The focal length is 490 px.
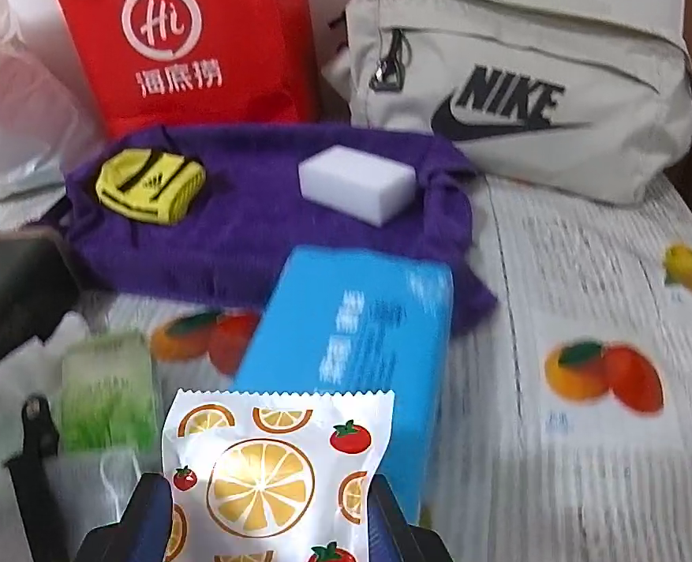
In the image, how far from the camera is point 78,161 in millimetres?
490

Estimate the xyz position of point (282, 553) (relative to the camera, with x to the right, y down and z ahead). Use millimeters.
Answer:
(-14, 65, 102)

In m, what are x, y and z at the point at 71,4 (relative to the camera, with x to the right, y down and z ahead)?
(-0.261, -0.303, 0.386)

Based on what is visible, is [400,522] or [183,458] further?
[183,458]

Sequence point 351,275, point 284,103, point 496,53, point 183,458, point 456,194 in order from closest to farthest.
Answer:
point 183,458 → point 351,275 → point 456,194 → point 496,53 → point 284,103

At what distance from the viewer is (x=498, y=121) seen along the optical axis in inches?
15.58

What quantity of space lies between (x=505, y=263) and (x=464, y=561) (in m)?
0.212

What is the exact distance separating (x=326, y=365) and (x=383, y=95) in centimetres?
30.9

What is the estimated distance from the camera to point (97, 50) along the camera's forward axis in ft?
1.389

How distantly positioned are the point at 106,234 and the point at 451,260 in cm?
28.1

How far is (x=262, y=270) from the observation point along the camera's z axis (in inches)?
11.47

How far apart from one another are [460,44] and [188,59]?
0.253 meters

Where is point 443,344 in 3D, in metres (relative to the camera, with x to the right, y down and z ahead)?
(0.044, 0.027, 0.214)

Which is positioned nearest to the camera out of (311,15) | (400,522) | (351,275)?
(400,522)

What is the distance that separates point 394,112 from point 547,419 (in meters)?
0.299

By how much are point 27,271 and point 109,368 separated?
0.107 metres

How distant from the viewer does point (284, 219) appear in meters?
0.379

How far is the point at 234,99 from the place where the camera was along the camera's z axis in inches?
17.78

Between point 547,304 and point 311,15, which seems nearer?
point 547,304

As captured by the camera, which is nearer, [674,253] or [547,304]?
[547,304]

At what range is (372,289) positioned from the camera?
23.4 centimetres

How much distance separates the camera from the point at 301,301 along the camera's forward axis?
0.764ft

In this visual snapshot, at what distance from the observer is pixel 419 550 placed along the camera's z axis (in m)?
0.079
